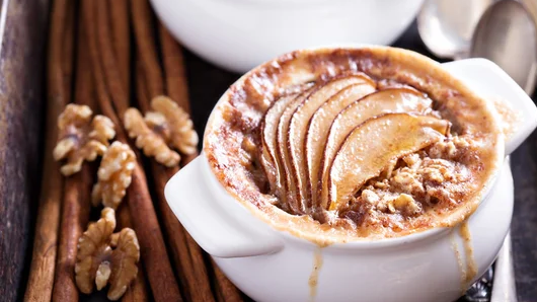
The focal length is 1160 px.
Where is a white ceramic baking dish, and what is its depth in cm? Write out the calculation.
Pixel: (357, 262)
Edges: (223, 269), (512, 205)
Span in the image = √((512 − 223)² + (269 − 205)²) = 296 px
Real span ≈ 10.7 cm
Depth = focal length × real span ÷ span in the image = 1160 × 10.7 ÷ 296 = 41.9 cm
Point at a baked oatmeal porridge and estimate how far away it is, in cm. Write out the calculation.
Pixel: (354, 143)
Edges: (206, 137), (502, 151)
Span in the image = √((502 − 206)² + (151 − 137)²) = 296 px
Real span ≈ 11.2 cm
Depth = focal length × real span ÷ span in the image = 1160 × 11.2 ÷ 296 = 43.9 cm
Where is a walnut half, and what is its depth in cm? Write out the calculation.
Pixel: (106, 256)
Edges: (107, 297), (110, 209)
Span in the image = √((110 − 107)² + (297 − 209)²) = 88 px
Real span ≈ 3.6 cm
Depth = focal length × real span ÷ span in the image = 1160 × 3.6 ÷ 88 = 47.5 cm
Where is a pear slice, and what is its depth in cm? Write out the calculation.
Pixel: (303, 129)
Edges: (299, 207), (334, 78)
Span in the image = √((334 − 299)² + (207 − 78)²) = 134 px
Real span ≈ 5.1 cm
Depth = focal length × real span ÷ span in the image = 1160 × 5.1 ÷ 134 = 44.1 cm
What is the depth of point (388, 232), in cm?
41.0
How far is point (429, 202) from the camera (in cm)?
42.3
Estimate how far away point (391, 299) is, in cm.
42.1
